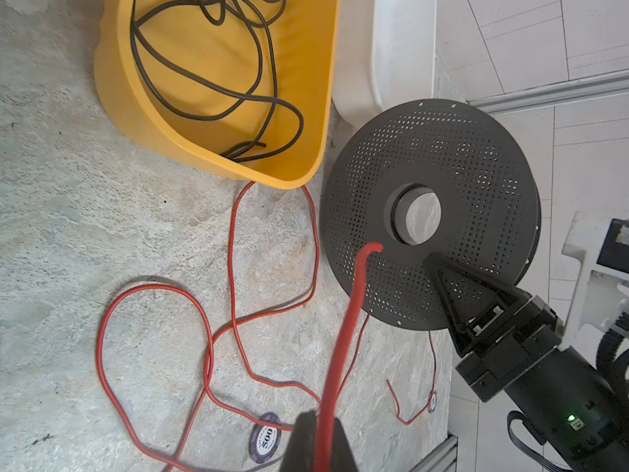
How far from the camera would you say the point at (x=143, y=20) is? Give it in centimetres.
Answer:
About 22.2 cm.
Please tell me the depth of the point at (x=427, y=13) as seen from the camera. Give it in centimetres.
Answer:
It's roughly 47.5 cm from the lens.
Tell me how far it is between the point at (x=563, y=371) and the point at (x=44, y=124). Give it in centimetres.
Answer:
Estimated: 35.0 cm.
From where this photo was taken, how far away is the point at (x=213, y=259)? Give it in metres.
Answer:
Maybe 0.280 m.
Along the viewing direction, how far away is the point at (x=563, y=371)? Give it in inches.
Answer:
9.4 in.
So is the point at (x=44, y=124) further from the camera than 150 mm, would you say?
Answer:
yes
